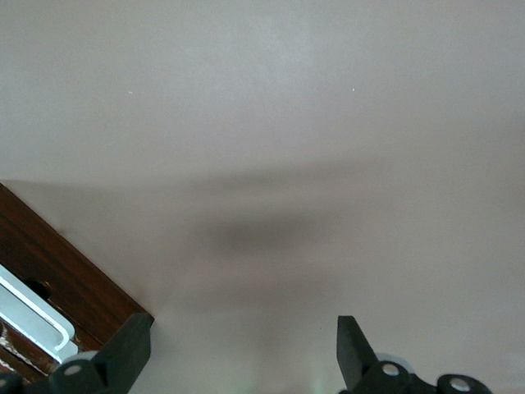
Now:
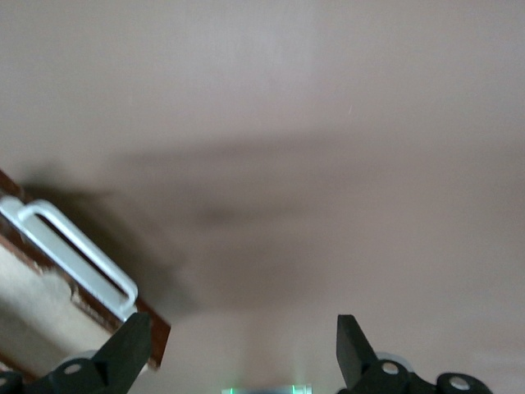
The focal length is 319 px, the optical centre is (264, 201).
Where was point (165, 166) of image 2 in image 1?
[167, 159]
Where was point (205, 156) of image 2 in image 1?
[206, 147]
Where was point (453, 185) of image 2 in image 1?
[470, 166]
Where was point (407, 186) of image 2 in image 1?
[419, 169]
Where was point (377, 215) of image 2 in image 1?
[390, 202]
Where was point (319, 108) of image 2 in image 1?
[320, 91]
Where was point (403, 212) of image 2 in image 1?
[417, 198]
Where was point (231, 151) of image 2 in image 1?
[233, 140]
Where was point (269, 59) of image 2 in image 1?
[266, 43]
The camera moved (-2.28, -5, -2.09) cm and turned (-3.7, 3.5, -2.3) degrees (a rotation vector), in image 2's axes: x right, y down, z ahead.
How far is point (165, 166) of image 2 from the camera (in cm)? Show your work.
In image 1: (167, 159)
Lens distortion: small
Without the rotation = (167, 159) rotated by (3.7, -3.5, 2.3) degrees = (146, 132)
Disparity in y = 132 - 166 = -34 px
Pixels from centre = 132 - 201 = -69 px
Depth = (focal length * move down - pixels from centre * move ahead) / disparity = (319 * (-5) - (-69) * (-2.09)) / (-34) = (-1595 - 144.21) / (-34) = -1739.21 / (-34) = 51.2 cm
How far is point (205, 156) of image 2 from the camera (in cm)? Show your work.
In image 1: (206, 147)
Lens distortion: small
Without the rotation = (206, 147) rotated by (3.7, -3.5, 2.3) degrees = (187, 122)
Disparity in y = 122 - 156 = -34 px
Pixels from centre = 122 - 201 = -79 px
Depth = (focal length * move down - pixels from centre * move ahead) / disparity = (319 * (-5) - (-79) * (-2.09)) / (-34) = (-1595 - 165.11) / (-34) = -1760.11 / (-34) = 51.8 cm
